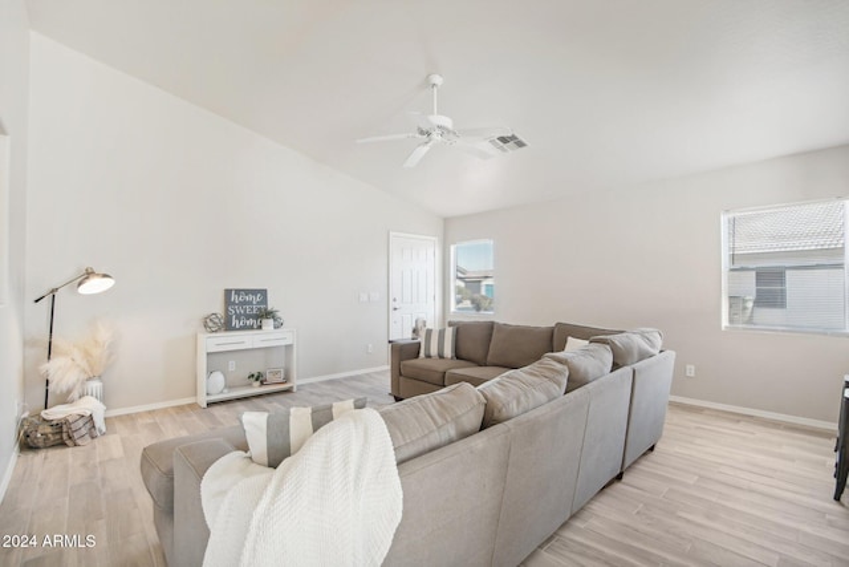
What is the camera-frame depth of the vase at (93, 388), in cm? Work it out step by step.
Edge pixels: (100, 377), (100, 401)
Actual size across the line of sight ≈ 22.5 cm
Size in the image = 401 − 377 = 24 px
Focal length ≈ 410 px
Distance = focal length × actual size ÷ size in the image = 410 × 22.5 ÷ 24 = 384.4 cm
